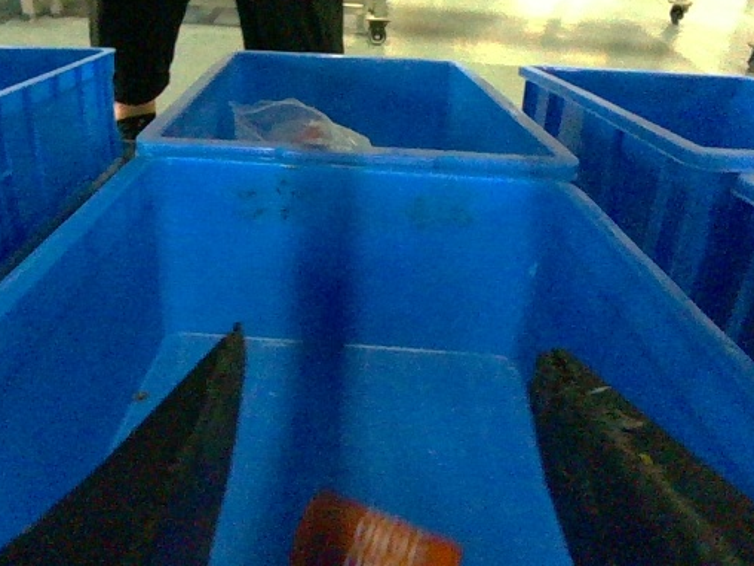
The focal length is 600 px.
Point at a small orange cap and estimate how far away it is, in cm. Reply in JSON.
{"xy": [373, 540], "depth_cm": 28.4}
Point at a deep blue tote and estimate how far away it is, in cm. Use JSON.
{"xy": [321, 233], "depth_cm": 45.4}
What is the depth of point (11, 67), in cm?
88.8
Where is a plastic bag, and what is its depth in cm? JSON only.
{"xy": [290, 124], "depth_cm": 69.4}
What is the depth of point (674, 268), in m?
0.503
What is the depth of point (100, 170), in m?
0.841
